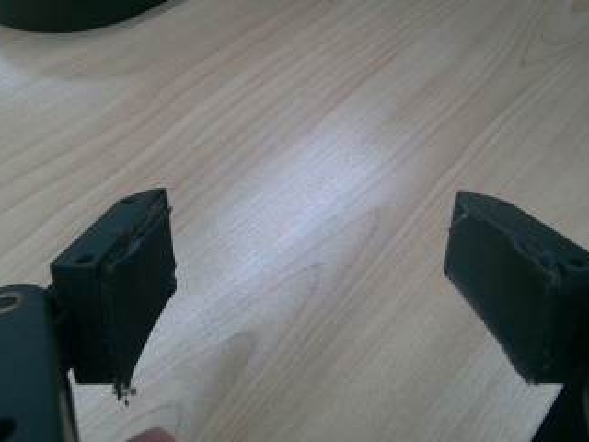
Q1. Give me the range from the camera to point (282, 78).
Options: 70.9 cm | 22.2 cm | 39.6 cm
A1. 22.2 cm

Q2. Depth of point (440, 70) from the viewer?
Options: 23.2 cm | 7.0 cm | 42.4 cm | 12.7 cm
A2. 23.2 cm

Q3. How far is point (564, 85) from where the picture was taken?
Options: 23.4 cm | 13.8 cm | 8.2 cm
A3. 23.4 cm

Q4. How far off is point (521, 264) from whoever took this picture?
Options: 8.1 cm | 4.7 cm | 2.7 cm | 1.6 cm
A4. 8.1 cm

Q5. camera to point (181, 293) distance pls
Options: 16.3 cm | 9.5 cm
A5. 16.3 cm

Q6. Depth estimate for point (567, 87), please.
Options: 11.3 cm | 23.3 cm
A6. 23.3 cm

